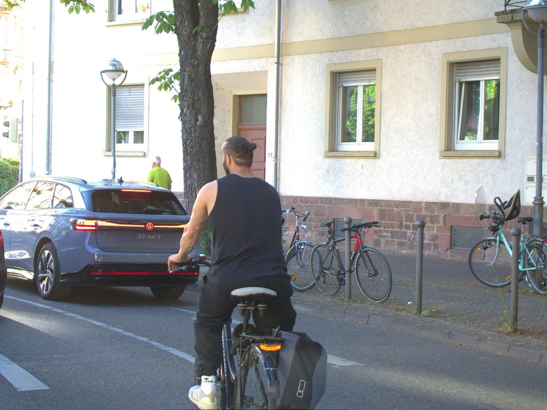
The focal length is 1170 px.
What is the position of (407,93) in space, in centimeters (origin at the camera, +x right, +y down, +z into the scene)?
(243, -200, 2119)

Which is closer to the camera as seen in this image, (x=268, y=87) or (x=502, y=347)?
(x=502, y=347)

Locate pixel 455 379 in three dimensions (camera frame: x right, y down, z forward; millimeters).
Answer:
(1453, 1387, 9403)

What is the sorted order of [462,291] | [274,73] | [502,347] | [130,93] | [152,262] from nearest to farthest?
[502,347]
[152,262]
[462,291]
[274,73]
[130,93]

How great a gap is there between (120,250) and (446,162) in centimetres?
832

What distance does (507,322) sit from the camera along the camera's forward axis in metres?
12.6

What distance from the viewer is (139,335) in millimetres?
11287

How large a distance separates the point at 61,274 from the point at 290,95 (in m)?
10.5

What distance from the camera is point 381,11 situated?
21774mm

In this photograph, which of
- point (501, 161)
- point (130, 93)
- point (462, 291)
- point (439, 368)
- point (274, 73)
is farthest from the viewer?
point (130, 93)

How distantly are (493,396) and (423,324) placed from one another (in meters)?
3.71

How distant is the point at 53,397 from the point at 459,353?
429 cm

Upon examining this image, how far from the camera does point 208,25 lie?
19869 mm

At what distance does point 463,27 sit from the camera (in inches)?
793

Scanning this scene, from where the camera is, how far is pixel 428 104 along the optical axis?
20807 millimetres

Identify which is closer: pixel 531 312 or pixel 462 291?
pixel 531 312

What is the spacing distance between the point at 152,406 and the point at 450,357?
3.59 metres

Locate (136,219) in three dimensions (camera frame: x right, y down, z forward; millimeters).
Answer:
(-1631, 170, 13876)

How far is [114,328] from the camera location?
11.8 meters

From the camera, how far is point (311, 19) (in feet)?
76.0

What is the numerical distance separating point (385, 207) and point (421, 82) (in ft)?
7.79

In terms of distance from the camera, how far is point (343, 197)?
73.9ft

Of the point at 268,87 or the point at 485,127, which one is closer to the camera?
the point at 485,127
